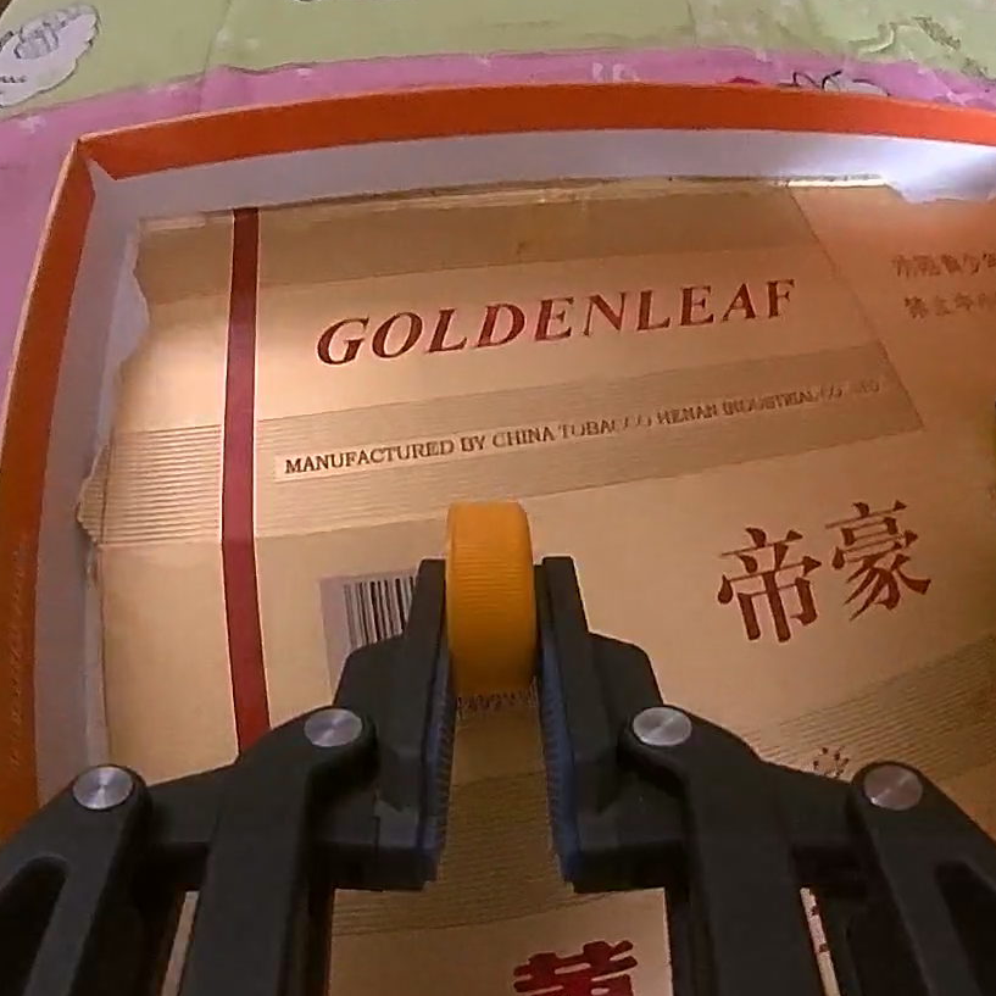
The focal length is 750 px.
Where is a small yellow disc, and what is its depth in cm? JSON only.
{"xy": [490, 551], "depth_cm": 9.9}
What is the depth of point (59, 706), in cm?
10.4
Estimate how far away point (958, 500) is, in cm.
14.6
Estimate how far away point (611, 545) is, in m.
0.138
